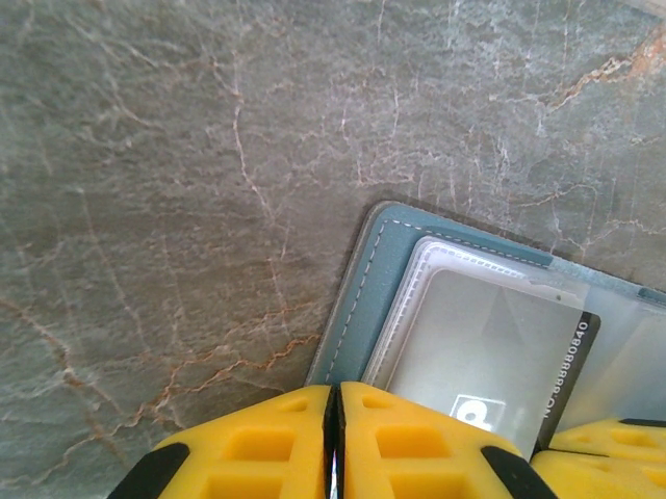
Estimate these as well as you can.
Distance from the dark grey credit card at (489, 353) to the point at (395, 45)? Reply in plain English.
The direct distance between the point at (395, 45) and the dark grey credit card at (489, 353) works out to 7.4 cm.
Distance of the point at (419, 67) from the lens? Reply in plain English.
The point at (419, 67) appears at a camera distance of 7.8 cm.
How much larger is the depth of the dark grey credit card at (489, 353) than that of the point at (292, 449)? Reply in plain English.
Along the optical axis, the dark grey credit card at (489, 353) is offset behind the point at (292, 449) by 3.8 cm.
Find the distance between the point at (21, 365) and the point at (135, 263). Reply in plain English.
The estimated distance from the point at (135, 263) to the point at (21, 365) is 2.4 cm.
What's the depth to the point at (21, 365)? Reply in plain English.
The range from the camera to the point at (21, 365) is 6.6 cm.
